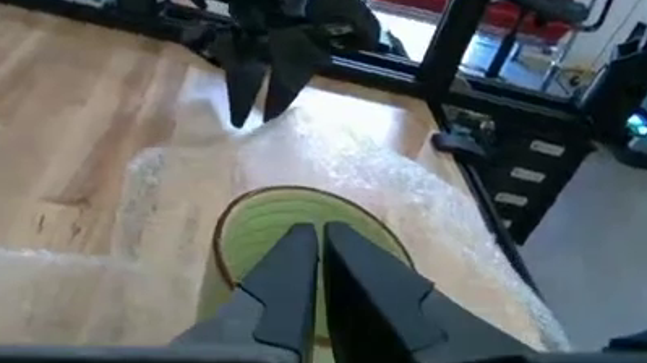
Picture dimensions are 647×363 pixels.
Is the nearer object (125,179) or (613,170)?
(125,179)

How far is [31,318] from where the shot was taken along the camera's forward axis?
0.27 meters

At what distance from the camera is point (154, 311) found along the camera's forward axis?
0.30 metres

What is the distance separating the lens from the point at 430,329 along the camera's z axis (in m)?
0.07

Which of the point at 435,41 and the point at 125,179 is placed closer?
the point at 125,179

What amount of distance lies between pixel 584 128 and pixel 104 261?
0.63 meters

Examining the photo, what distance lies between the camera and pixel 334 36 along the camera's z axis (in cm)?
43.6

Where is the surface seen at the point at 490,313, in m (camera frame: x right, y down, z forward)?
(0.118, 0.094, 0.392)

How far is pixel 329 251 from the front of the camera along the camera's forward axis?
0.10 metres

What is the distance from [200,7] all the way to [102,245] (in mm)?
398

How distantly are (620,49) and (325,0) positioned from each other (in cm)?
47.0

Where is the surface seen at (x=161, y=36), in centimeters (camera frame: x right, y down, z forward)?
(-19.1, -17.1, 59.6)

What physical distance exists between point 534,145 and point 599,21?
1.97 meters

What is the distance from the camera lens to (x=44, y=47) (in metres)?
0.51

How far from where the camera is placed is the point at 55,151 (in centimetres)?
38.4

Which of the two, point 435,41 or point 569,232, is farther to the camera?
point 569,232

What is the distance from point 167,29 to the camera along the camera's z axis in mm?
590
